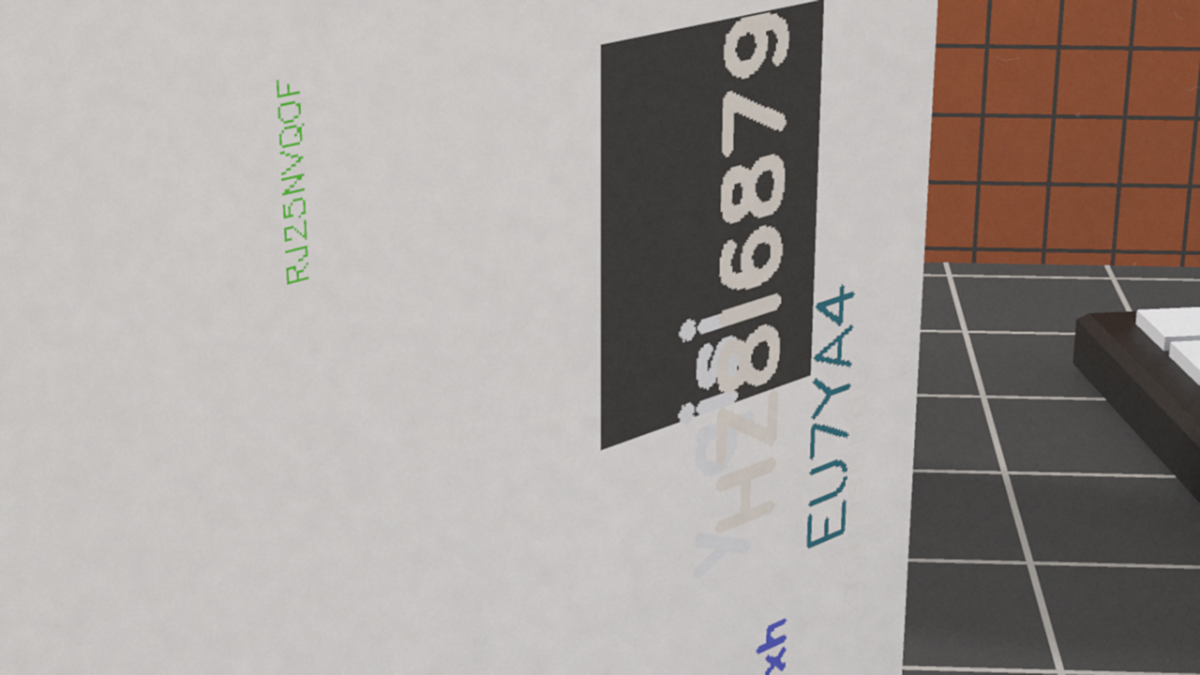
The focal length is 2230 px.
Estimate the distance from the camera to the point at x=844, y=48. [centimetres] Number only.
19.7
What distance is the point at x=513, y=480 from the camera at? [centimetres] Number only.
18.3
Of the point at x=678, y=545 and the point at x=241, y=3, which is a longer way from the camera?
point at x=678, y=545
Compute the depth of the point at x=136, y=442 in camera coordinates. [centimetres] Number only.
15.7
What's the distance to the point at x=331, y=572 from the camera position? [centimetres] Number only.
17.2
